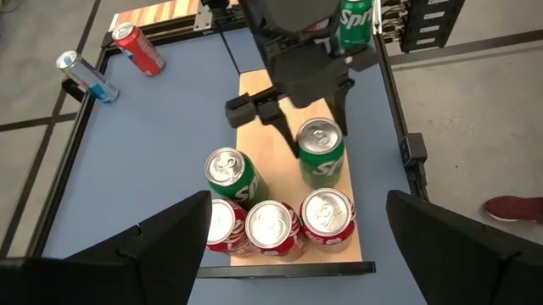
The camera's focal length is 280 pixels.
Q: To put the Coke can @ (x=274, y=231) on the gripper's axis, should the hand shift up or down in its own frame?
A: down
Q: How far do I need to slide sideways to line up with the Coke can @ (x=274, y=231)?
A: left by 0.010 m
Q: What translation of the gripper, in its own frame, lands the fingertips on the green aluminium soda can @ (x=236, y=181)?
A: left by 0.057 m, down by 0.090 m, forward by 0.209 m
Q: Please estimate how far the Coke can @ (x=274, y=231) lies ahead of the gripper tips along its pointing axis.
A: 0.160 m
